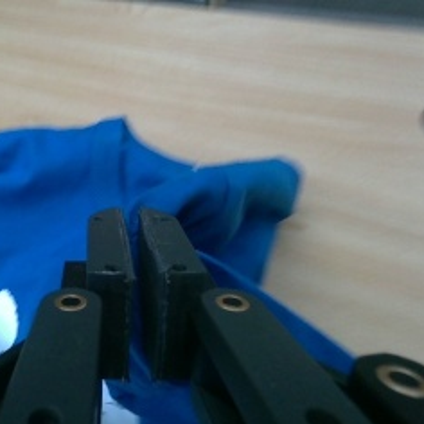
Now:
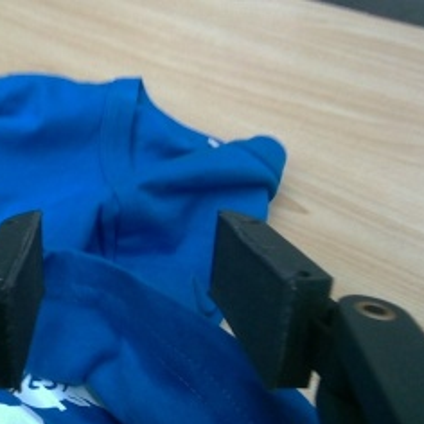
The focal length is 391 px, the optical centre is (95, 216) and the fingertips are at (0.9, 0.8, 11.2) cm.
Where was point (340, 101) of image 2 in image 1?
[320, 111]
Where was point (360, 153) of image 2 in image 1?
[347, 161]
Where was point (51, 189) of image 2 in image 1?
[49, 237]
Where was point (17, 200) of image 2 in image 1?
[18, 253]
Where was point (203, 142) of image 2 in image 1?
[187, 170]
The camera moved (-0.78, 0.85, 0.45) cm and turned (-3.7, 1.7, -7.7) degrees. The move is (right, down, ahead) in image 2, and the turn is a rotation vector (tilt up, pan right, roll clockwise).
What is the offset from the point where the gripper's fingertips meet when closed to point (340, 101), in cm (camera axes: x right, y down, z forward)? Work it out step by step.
In image 1: (320, 111)
Lens distortion: small
With the camera's turn undone = (320, 111) rotated by (3.7, -1.7, 7.7) degrees = (322, 116)
Parallax in x = 322 - 340 = -18 px
Pixels from centre = 322 - 95 = 227 px
Depth = (focal length * move right - pixels from centre * move ahead) / parallax = (391 * (-0.78) - 227 * 0.45) / (-18) = (-304.98 - 102.15) / (-18) = -407.13 / (-18) = 22.6 cm
Right of the camera = (x - centre x) * depth / focal length = (340 - 95) * 22.6 / 391 = 14.2 cm
Down from the camera = (y - centre y) * depth / focal length = (101 - 216) * 22.6 / 391 = -6.6 cm
From the fingertips = (right, down, depth) - fingertips = (14.2, -6.6, 22.6) - (0.9, 0.8, 11.2) = (13.3, -7.4, 11.4) cm
Between the fingers? no
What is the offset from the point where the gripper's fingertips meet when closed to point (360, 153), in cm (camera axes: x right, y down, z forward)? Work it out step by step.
In image 1: (347, 161)
Lens distortion: small
With the camera's turn undone = (347, 161) rotated by (3.7, -1.7, 7.7) degrees = (340, 170)
Parallax in x = 340 - 360 = -20 px
Pixels from centre = 340 - 95 = 245 px
Depth = (focal length * move right - pixels from centre * move ahead) / parallax = (391 * (-0.78) - 245 * 0.45) / (-20) = (-304.98 - 110.25) / (-20) = -415.23 / (-20) = 20.8 cm
Right of the camera = (x - centre x) * depth / focal length = (360 - 95) * 20.8 / 391 = 14.1 cm
Down from the camera = (y - centre y) * depth / focal length = (153 - 216) * 20.8 / 391 = -3.4 cm
From the fingertips = (right, down, depth) - fingertips = (14.1, -3.4, 20.8) - (0.9, 0.8, 11.2) = (13.2, -4.2, 9.6) cm
Between the fingers? no
